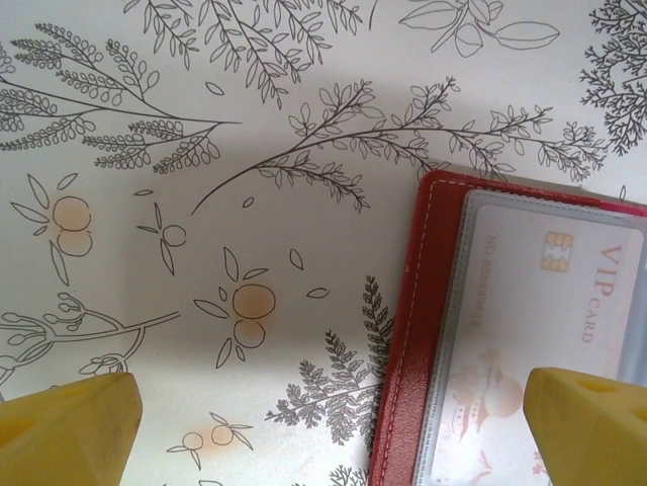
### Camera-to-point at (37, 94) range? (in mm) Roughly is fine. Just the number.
109

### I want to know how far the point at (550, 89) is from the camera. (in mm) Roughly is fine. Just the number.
123

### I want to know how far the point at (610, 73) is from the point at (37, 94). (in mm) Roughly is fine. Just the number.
172

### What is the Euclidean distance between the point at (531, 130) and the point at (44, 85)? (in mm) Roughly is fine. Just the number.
144

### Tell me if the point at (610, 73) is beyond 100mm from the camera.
yes

